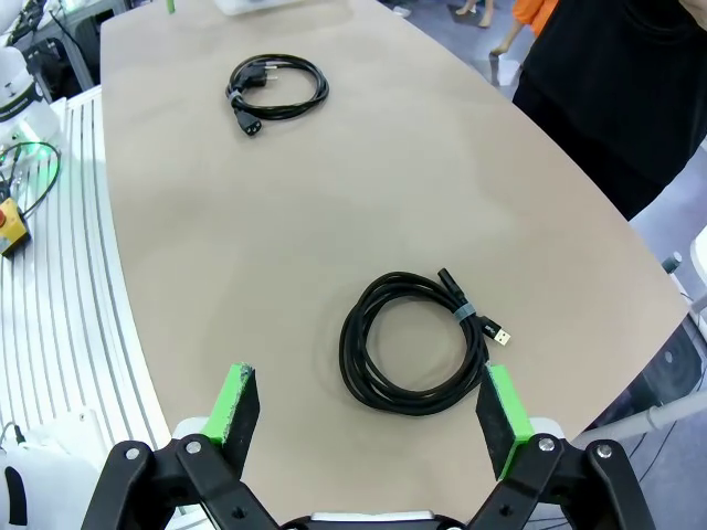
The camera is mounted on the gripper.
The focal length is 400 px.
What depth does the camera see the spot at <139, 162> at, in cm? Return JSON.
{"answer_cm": 46.6}

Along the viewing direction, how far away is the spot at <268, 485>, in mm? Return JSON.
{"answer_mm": 296}

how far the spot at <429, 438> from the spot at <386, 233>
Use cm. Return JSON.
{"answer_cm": 21.5}

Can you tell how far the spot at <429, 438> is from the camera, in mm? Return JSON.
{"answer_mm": 322}

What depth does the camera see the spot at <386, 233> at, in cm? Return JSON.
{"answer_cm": 42.4}

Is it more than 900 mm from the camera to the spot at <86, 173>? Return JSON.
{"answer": false}

